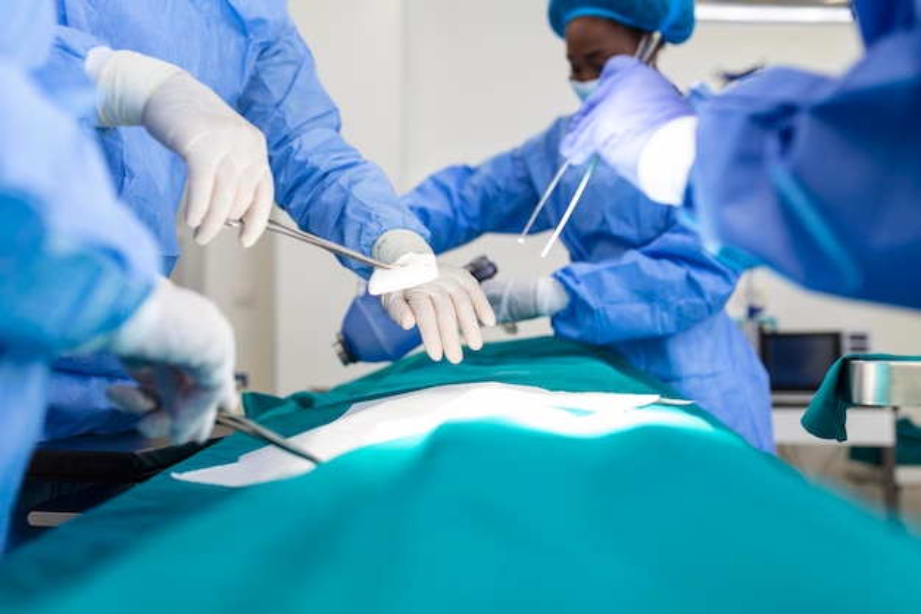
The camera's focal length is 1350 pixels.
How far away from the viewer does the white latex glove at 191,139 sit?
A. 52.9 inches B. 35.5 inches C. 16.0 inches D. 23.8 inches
A.
